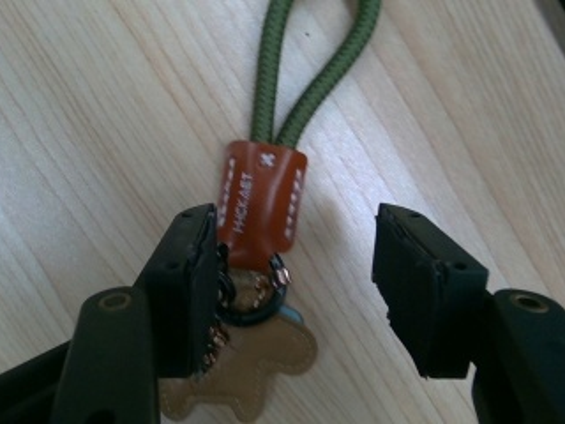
Tell me the distance between the camera and the spot at (180,60). Reply in plain English.
Measured from the camera, the spot at (180,60) is 121 millimeters away.
Would you say the spot at (405,23) lies more than 70 millimeters from where the camera is?
yes
Give me the range from the camera to the spot at (295,22). Reply in plain English.
From the viewpoint of this photo, the spot at (295,22) is 123 millimeters away.
distance from camera to the spot at (366,161)? Reply in plain English.
The camera sees the spot at (366,161) at a depth of 130 millimeters.
Compute the norm of the vector from the spot at (366,161) to the spot at (509,211). Reply in plain English.
A straight line from the spot at (366,161) to the spot at (509,211) would be 54 millimeters long.
Camera-to-spot at (509,211) range? Reply in plain English.
From the look of it, the spot at (509,211) is 136 millimeters from the camera.
Kindly provide the distance between the spot at (436,221) and the spot at (295,22). Reply in plain English.
The actual distance between the spot at (436,221) and the spot at (295,22) is close to 81 millimeters.
